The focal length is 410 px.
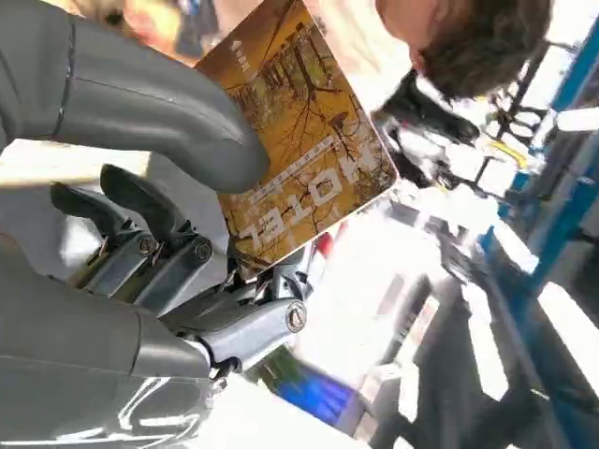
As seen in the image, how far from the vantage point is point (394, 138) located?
200.1 centimetres

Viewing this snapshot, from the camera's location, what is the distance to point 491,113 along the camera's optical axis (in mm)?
1952

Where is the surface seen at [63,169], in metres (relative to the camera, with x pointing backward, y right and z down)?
(-0.523, -0.321, -0.075)

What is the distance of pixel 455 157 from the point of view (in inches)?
77.08

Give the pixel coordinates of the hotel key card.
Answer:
[299, 139]

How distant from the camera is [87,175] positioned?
0.567 meters

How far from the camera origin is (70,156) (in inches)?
20.69

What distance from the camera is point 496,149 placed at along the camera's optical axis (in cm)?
199.8

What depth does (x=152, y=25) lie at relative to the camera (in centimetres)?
57.7

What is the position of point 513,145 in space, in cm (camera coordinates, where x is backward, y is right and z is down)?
(-197.5, 99.5, -37.1)

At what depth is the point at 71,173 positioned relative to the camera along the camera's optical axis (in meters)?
0.538
